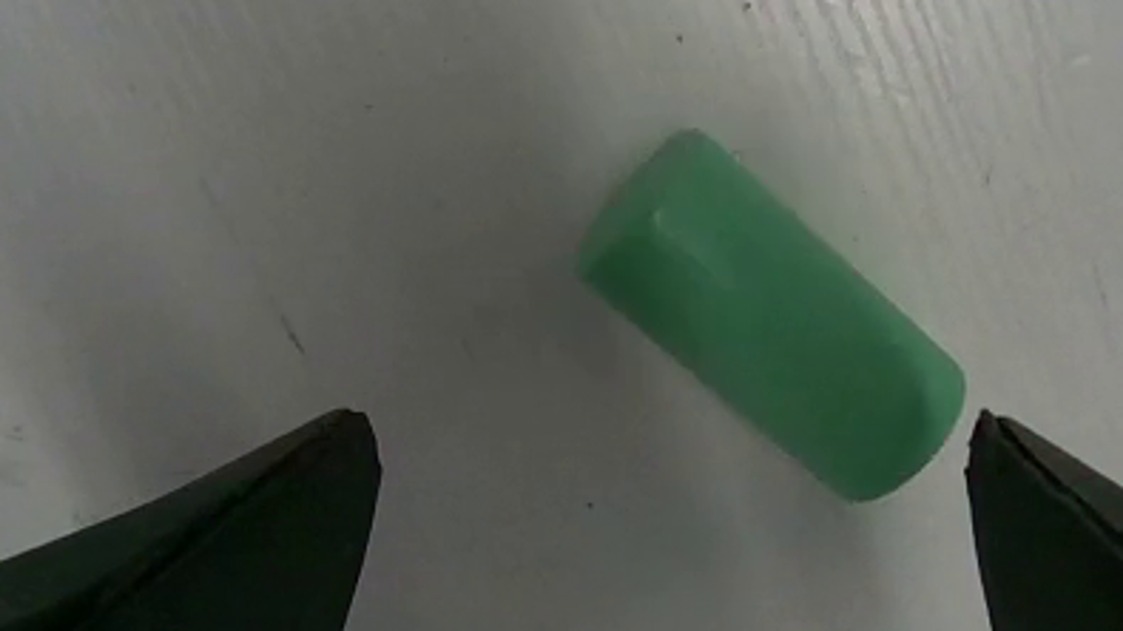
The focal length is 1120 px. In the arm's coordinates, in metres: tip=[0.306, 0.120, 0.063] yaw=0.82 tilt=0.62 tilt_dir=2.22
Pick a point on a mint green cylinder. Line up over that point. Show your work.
Mint green cylinder: at (700, 257)
Spot straight below the gripper: (650, 339)
Offset right in the image ~ 0.006 m
Offset up in the image ~ 0.020 m
Image right, in the arm's axes = (cos(yaw), sin(yaw)) = (cos(0.82), sin(0.82)) = (0.682, 0.731)
Image up, in the arm's axes = (-sin(yaw), cos(yaw)) = (-0.731, 0.682)
Move = offset right * image right + offset up * image up = 0.006 * (0.682, 0.731) + 0.020 * (-0.731, 0.682) = (-0.011, 0.018) m
New position = tip + move = (0.306, 0.120) + (-0.011, 0.018) = (0.295, 0.138) m
Distance to move = sqrt((-0.011)**2 + 0.018**2) = 0.021 m
Lined up before moving (within 0.02 m)? 0.021 >= 0.02, so no
